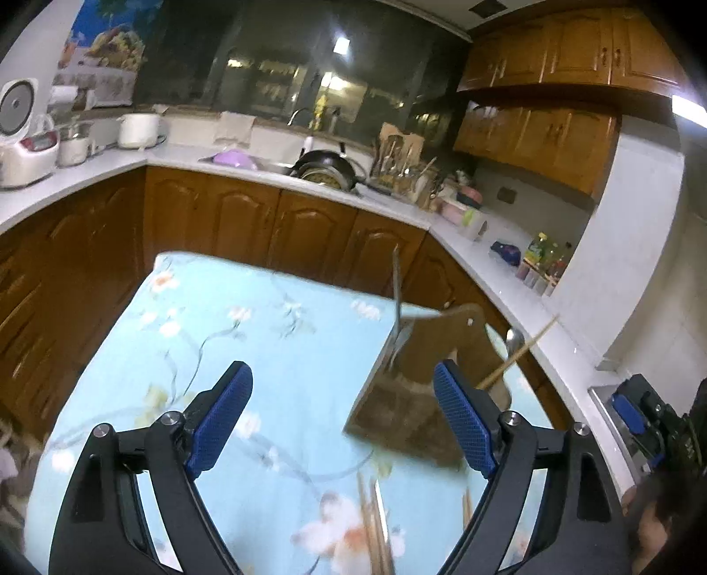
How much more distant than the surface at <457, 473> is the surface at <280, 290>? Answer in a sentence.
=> Subtracting the depth of the surface at <457, 473> from that of the surface at <280, 290> gives 22.7 centimeters.
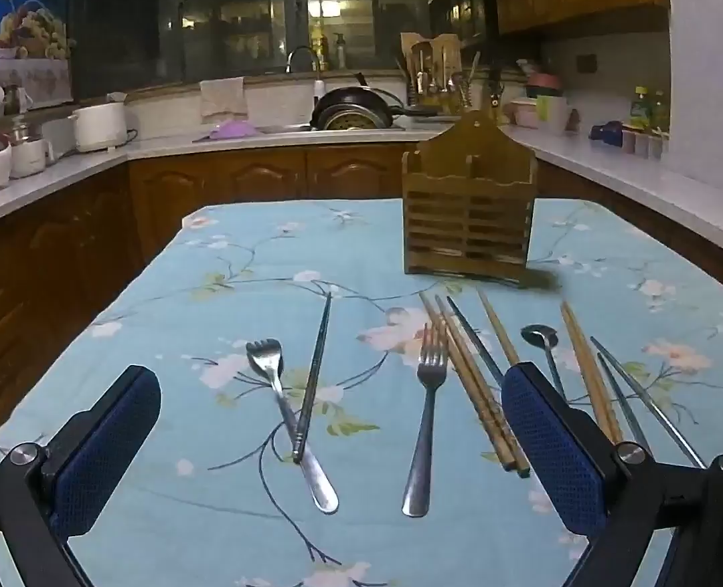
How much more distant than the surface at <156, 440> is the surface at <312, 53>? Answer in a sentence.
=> Subtracting the depth of the surface at <156, 440> from that of the surface at <312, 53> gives 143.5 centimeters.
